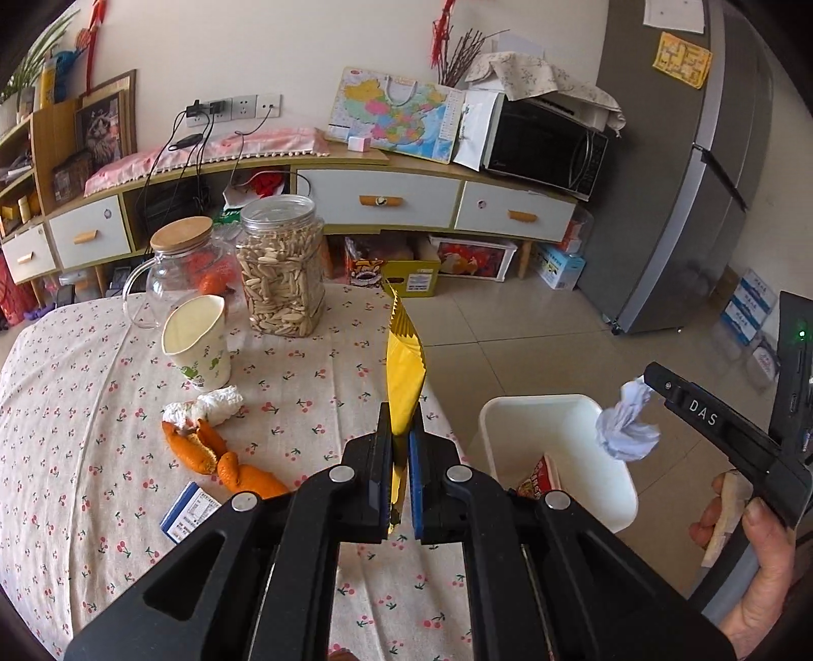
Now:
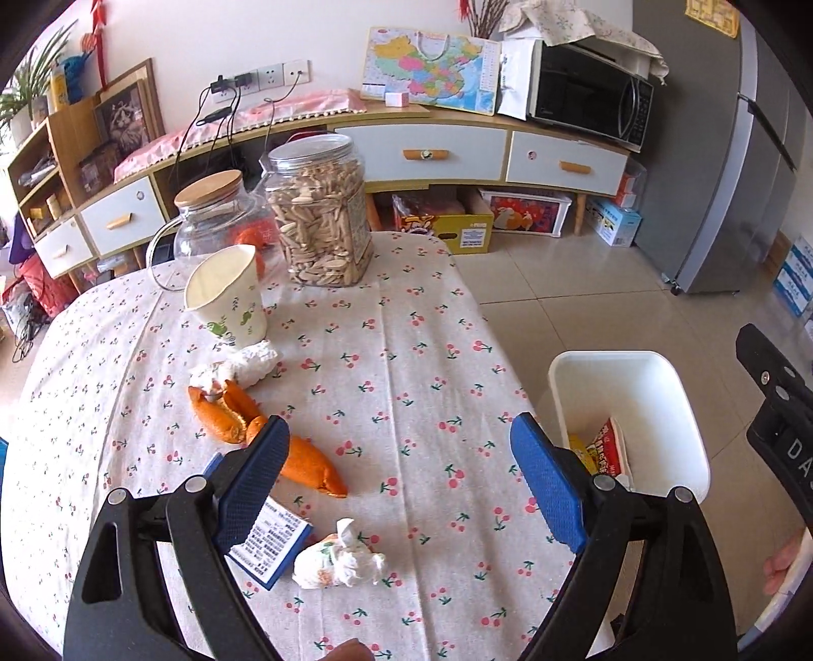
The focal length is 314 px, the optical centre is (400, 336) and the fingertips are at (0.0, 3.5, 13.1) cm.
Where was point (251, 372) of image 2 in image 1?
[220, 413]
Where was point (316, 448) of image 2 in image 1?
[278, 480]
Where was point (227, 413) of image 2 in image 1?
[200, 448]
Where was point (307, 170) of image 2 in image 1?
[274, 234]
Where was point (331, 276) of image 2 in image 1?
[288, 327]
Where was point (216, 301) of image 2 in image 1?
[191, 349]
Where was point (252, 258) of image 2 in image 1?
[222, 311]
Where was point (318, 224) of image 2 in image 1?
[279, 281]
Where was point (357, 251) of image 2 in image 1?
[312, 306]
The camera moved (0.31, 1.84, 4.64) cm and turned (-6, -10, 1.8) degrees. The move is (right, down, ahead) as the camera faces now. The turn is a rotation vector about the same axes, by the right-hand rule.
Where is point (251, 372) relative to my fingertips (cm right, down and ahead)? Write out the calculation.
Same point in image 1: (220, 413)
Lens distortion: too large to triangulate
Depth by eye ≈ 23.6 cm
Right of the camera ≈ -12.3 cm
Down from the camera ≈ 3.0 cm
From the fingertips = (right, down, depth) - fingertips = (-12.3, 3.0, 23.6) - (0.0, 3.5, 13.1) = (-12.3, -0.5, 10.5) cm
Would closing now pinch that exact spot? no
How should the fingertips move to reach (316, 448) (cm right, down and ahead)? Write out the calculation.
Same point in image 1: (278, 480)
Lens distortion: too large to triangulate
Depth by eye ≈ 20.7 cm
Right of the camera ≈ -5.9 cm
Down from the camera ≈ 7.9 cm
From the fingertips = (right, down, depth) - fingertips = (-5.9, 7.9, 20.7) - (0.0, 3.5, 13.1) = (-5.9, 4.4, 7.6) cm
Would closing now pinch that exact spot? no
